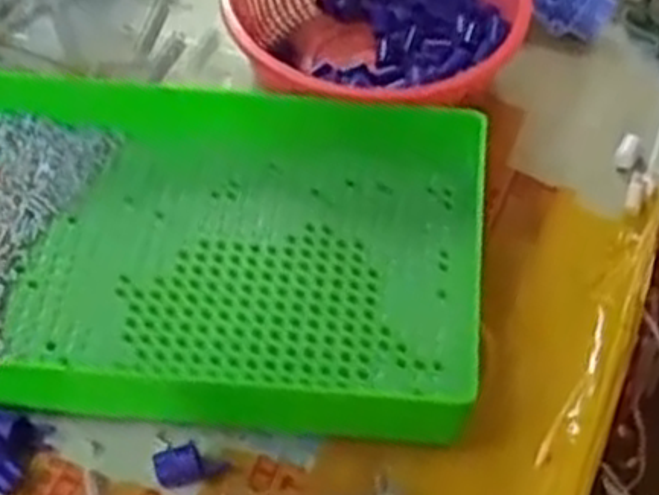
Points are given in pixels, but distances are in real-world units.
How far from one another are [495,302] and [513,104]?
128 millimetres

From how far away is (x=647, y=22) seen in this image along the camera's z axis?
55.9 centimetres

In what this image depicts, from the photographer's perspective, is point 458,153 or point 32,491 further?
point 458,153

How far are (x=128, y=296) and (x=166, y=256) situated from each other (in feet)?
0.078

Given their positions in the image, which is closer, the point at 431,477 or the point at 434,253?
the point at 431,477

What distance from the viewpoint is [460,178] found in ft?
1.561

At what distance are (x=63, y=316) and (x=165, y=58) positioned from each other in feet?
0.530

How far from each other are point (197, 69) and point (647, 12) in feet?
0.743

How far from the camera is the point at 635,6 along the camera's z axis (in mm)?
562

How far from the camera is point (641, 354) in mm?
648

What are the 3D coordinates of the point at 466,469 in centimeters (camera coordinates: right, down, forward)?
(5.0, 8.1, 40.0)

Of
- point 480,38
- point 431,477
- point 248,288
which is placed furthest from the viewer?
point 480,38

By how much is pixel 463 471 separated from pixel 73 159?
0.696 ft

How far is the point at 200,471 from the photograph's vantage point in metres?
0.394

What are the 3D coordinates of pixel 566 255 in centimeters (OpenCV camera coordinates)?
(10.1, 0.3, 46.9)

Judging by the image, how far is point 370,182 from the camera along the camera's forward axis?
0.481m

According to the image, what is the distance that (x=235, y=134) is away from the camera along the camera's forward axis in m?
0.486

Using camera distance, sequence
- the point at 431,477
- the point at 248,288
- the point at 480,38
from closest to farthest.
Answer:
1. the point at 431,477
2. the point at 248,288
3. the point at 480,38

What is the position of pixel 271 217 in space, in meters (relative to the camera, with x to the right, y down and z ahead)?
(-0.024, -0.012, 0.465)

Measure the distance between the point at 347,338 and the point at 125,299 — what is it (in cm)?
8.9

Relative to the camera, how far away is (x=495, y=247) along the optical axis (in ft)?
1.508

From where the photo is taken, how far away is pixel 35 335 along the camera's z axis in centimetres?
42.6

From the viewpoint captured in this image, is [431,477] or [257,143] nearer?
[431,477]
